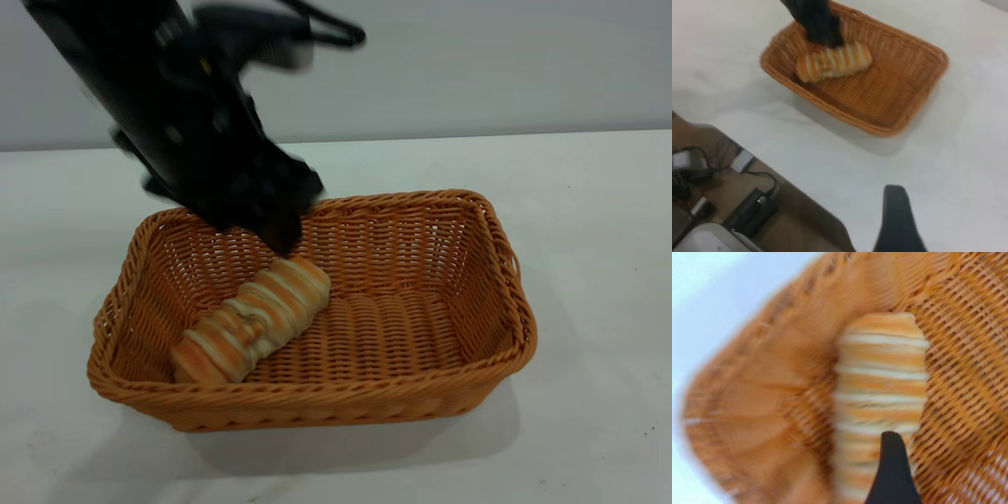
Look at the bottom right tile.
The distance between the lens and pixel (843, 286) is 23.3 cm.
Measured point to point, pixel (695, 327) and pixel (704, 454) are 9.1 cm apart.
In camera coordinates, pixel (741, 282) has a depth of 23.7 cm.
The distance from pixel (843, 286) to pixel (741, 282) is 7.5 cm.
